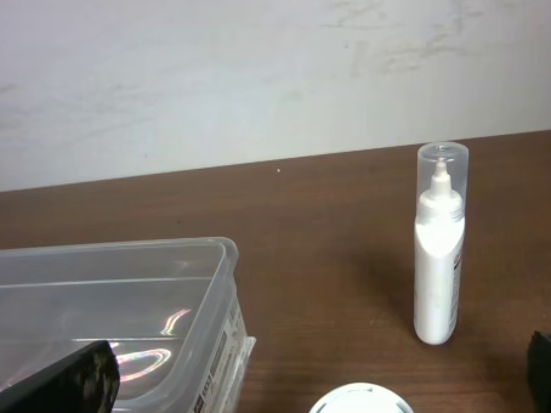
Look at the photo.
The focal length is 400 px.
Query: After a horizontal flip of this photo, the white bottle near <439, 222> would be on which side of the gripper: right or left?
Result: left
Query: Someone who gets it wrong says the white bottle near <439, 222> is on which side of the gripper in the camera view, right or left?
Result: left
